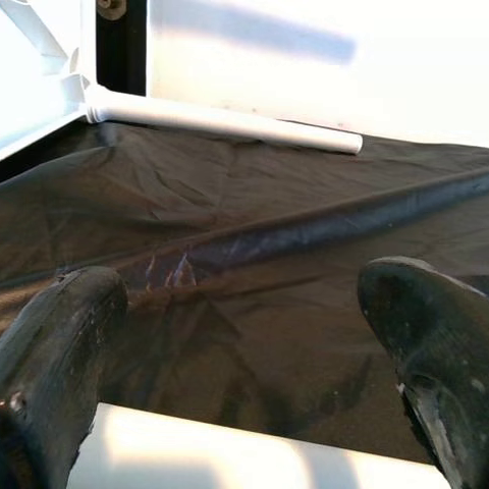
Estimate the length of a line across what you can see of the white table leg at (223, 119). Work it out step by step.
Actual size ≈ 37.2 cm
Edges: (87, 103), (359, 135)
Apparent size = √((359 − 87)² + (135 − 103)²) = 274 px
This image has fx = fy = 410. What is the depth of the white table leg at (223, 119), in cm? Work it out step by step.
Depth = focal length × actual size / apparent size = 410 × 37.2 / 274 = 55.7 cm
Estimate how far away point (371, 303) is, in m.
0.097
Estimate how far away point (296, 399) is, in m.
0.183
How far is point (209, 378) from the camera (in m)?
0.191
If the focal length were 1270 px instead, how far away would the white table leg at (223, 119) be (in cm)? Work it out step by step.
Depth = focal length × actual size / apparent size = 1270 × 37.2 / 274 = 172.4 cm
